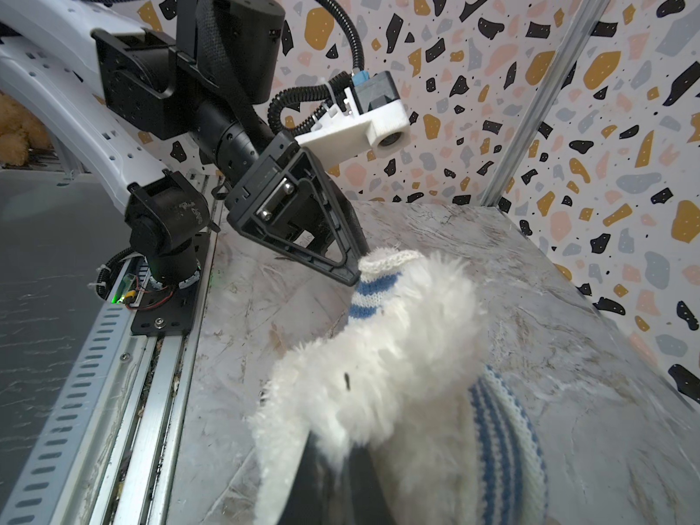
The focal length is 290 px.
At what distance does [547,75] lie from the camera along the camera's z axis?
69.5cm

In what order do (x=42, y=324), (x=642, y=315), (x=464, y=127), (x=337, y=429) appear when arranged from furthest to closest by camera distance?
1. (x=464, y=127)
2. (x=642, y=315)
3. (x=42, y=324)
4. (x=337, y=429)

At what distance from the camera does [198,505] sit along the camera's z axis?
0.267m

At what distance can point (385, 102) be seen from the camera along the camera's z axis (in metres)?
0.213

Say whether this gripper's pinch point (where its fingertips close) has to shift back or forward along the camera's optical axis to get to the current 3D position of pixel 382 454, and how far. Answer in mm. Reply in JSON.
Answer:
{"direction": "back", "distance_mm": 18}

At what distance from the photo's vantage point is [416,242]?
2.096 feet

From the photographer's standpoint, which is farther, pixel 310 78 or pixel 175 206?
pixel 310 78

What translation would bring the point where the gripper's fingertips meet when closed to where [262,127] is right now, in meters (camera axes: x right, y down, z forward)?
(-0.065, -0.151, 0.139)

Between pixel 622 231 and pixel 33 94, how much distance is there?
907 mm

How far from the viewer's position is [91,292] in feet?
1.289

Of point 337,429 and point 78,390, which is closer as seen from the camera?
point 337,429

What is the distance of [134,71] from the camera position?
8.70 inches

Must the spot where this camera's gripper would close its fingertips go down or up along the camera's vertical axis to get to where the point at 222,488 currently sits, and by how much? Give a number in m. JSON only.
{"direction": "down", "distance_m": 0.153}

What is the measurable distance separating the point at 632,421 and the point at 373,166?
24.83 inches

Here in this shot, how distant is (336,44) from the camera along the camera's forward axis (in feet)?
1.892

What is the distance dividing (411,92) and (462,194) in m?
0.317

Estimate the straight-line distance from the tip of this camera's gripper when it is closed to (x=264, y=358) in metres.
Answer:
0.312

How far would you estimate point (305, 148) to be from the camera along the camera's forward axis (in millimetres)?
180

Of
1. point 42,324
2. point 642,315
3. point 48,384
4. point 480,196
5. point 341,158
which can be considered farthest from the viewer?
point 480,196

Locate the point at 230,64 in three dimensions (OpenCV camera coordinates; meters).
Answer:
(-0.084, -0.130, 0.200)

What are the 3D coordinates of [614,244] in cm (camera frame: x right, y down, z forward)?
(51.1, -3.3, 60.0)

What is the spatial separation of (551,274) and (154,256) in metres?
0.735

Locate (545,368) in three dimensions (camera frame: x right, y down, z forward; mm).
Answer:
(294, 149, 466)

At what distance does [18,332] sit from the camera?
336mm

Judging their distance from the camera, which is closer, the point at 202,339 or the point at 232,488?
the point at 232,488

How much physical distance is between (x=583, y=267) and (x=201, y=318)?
2.447ft

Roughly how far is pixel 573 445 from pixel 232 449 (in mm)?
411
